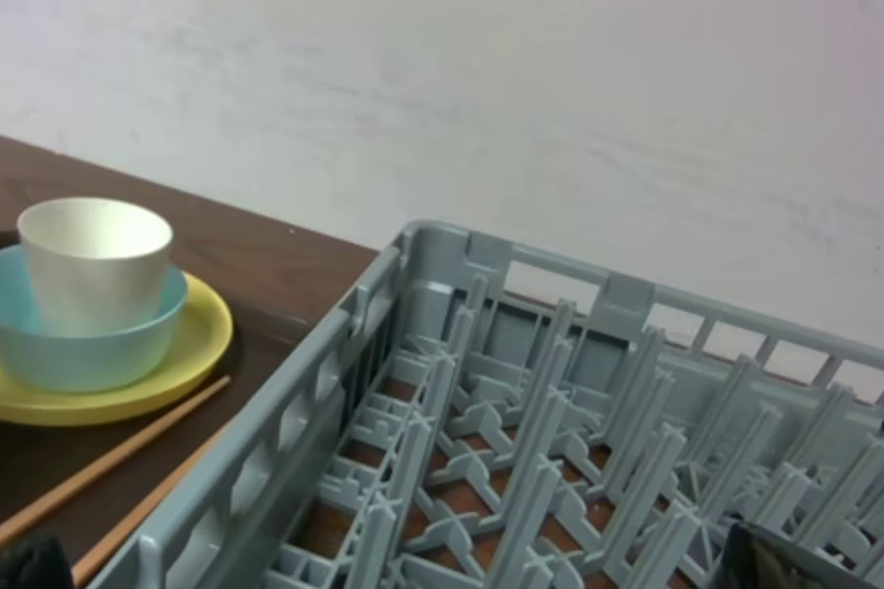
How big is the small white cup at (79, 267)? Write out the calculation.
Actual span ≈ 6.7 cm
Edge pixels: (29, 267), (166, 267)
Span in pixels = 166 − 29 = 137 px
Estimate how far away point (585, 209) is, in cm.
55.8
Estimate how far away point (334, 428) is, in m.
0.338
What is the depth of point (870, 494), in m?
0.400
